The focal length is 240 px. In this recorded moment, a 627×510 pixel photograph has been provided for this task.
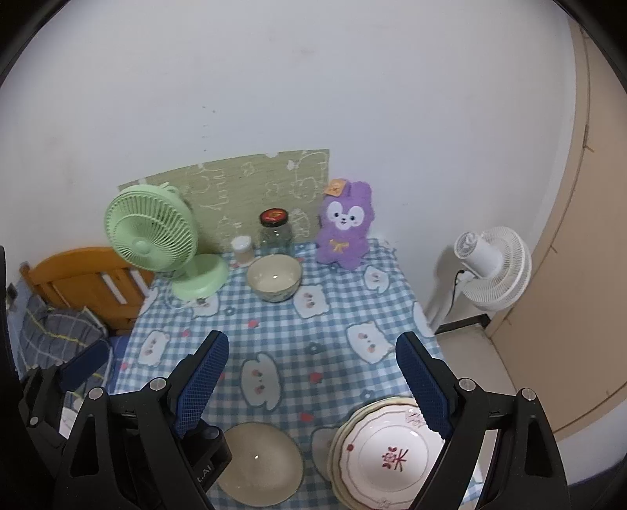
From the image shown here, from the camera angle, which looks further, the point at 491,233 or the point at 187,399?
the point at 491,233

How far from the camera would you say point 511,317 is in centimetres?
99.1

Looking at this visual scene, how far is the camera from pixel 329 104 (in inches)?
18.13

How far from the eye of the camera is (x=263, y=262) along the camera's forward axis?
1.856ft

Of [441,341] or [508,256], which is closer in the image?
[508,256]

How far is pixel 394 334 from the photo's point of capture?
476mm

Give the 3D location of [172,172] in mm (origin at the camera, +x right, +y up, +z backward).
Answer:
(-358, 249, -508)

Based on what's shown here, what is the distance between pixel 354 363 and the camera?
0.431 metres

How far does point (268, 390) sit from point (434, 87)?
0.788m

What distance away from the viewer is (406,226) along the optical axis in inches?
28.15

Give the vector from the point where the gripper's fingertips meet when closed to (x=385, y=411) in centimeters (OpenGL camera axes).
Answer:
(11.1, -18.0, -18.2)

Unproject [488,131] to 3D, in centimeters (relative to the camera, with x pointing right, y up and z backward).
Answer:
(54.1, 42.3, -49.9)

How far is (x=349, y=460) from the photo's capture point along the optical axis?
25.7 centimetres

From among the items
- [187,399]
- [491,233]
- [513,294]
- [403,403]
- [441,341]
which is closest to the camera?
[187,399]

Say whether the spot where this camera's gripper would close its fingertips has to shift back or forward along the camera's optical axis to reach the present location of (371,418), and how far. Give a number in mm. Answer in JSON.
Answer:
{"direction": "forward", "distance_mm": 175}

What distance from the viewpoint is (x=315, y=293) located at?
0.569 metres

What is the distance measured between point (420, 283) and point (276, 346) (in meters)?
0.683

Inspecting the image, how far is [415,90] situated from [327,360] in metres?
0.658

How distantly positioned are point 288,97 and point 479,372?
151.7cm

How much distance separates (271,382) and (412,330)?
30.9 centimetres

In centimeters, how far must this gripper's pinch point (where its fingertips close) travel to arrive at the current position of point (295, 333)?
37.3

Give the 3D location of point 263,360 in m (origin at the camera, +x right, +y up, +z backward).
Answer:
(-0.094, -0.178, -0.442)

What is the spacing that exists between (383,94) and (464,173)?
1.190 ft

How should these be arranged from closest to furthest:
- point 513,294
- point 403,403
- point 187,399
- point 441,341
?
1. point 187,399
2. point 403,403
3. point 513,294
4. point 441,341

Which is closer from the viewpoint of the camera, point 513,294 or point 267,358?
point 267,358

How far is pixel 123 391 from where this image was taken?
1.157 ft

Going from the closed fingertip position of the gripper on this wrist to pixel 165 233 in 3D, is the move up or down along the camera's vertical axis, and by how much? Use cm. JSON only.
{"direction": "up", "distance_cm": 10.2}
